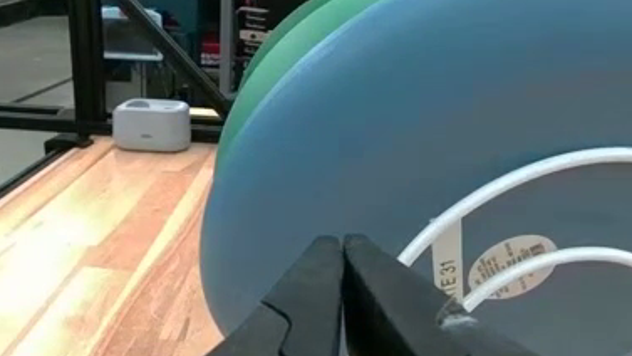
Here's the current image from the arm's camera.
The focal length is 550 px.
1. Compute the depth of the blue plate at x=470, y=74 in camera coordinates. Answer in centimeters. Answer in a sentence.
Judging by eye, the blue plate at x=470, y=74 is 16.1 centimetres from the camera.
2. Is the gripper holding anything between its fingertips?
Nothing visible; the fingertips look closed
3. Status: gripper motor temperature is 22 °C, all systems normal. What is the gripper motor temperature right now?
The gripper motor temperature is 22 °C.
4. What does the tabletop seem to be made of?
Light-coloured wood
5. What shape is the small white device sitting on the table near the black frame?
It is a box shape with rounded corners.
